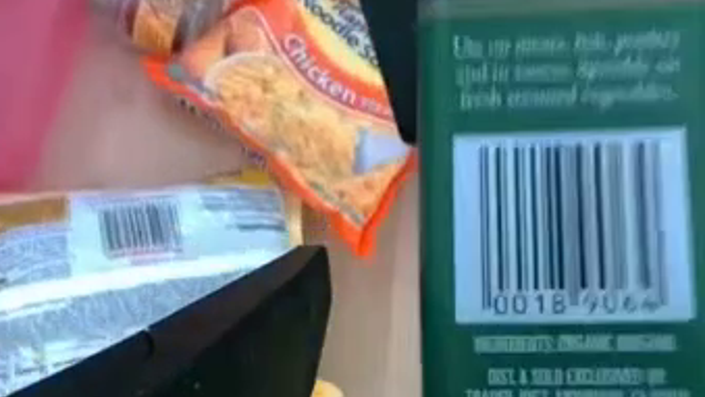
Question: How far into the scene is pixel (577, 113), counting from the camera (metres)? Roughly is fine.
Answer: 0.08 m.

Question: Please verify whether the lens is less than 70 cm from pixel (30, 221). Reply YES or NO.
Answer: YES.

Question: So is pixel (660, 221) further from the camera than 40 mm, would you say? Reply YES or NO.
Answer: YES.

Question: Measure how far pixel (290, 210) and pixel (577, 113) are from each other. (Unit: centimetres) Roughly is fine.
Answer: 27 cm.

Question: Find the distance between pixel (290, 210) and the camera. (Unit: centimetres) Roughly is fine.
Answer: 34 cm.

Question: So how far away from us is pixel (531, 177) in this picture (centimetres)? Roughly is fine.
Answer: 8 cm.

